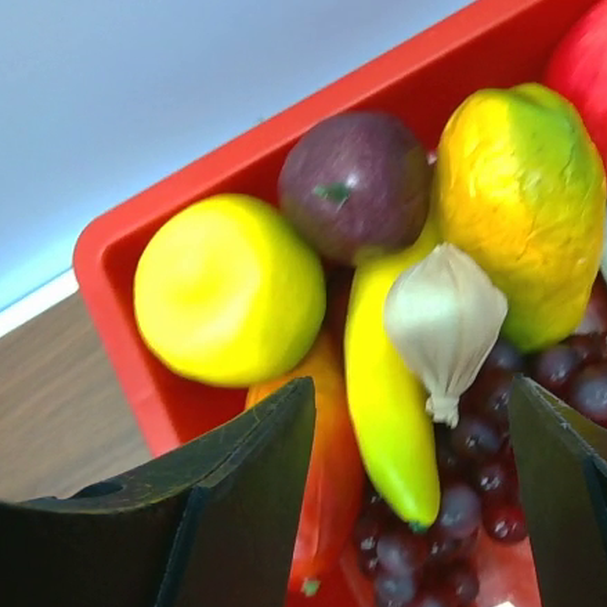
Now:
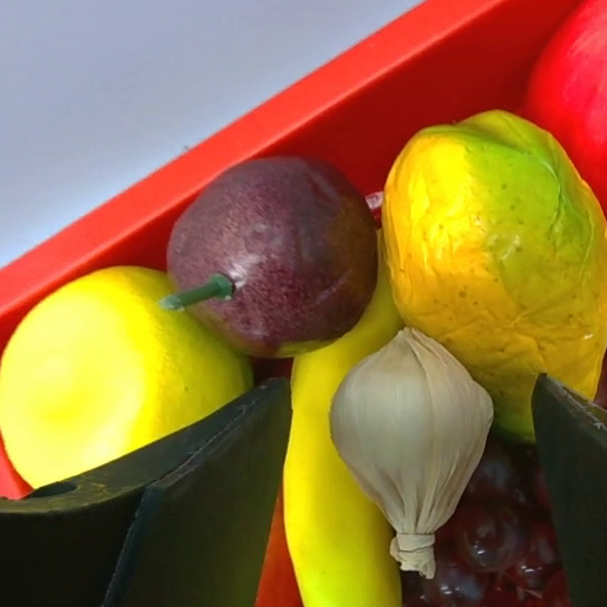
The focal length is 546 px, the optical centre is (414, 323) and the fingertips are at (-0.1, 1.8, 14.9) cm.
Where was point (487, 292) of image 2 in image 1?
[512, 210]
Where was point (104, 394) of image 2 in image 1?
[229, 280]
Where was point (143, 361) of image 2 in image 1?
[258, 256]
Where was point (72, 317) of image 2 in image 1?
[198, 228]
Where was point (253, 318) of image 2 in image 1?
[357, 219]
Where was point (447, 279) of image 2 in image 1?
[485, 199]
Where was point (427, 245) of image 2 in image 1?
[473, 173]
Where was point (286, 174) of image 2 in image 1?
[379, 118]
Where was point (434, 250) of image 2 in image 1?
[478, 177]
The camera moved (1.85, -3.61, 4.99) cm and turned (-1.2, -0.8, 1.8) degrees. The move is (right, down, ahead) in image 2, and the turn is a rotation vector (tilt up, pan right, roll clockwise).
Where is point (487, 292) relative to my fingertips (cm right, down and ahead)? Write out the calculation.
Same point in image 1: (512, 210)
Lens distortion: small
Without the rotation = (512, 210) rotated by (1.2, 0.8, -1.8) degrees = (517, 195)
Parallax in y = 195 - 292 = -97 px
Pixels from centre = 195 - 323 = -128 px
Depth = (focal length * move down - pixels from centre * move ahead) / parallax = (546 * (-3.61) - (-128) * 4.99) / (-97) = (-1971.06 - (-638.72)) / (-97) = -1332.34 / (-97) = 13.7 cm
Right of the camera = (x - centre x) * depth / focal length = (487 - 414) * 13.7 / 546 = 1.8 cm
Down from the camera = (y - centre y) * depth / focal length = (292 - 323) * 13.7 / 546 = -0.8 cm
Offset = (right, down, depth) - fingertips = (1.8, -0.8, 13.7) - (-0.1, 1.8, 14.9) = (1.9, -2.6, -1.2) cm
Between the fingers? no
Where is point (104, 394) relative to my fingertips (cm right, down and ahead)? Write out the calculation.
Same point in image 1: (229, 280)
Lens distortion: small
Without the rotation = (229, 280) rotated by (1.2, 0.8, -1.8) degrees = (236, 274)
Parallax in x = 236 - 104 = 132 px
Pixels from centre = 236 - 414 = -178 px
Depth = (focal length * move right - pixels from centre * move ahead) / parallax = (546 * 1.85 - (-178) * 4.99) / 132 = (1010.1 - (-888.22)) / 132 = 1898.32 / 132 = 14.4 cm
Right of the camera = (x - centre x) * depth / focal length = (104 - 414) * 14.4 / 546 = -8.2 cm
Down from the camera = (y - centre y) * depth / focal length = (394 - 323) * 14.4 / 546 = 1.9 cm
Offset = (right, down, depth) - fingertips = (-8.2, 1.9, 14.4) - (-0.1, 1.8, 14.9) = (-8.1, 0.1, -0.5) cm
Between the fingers? no
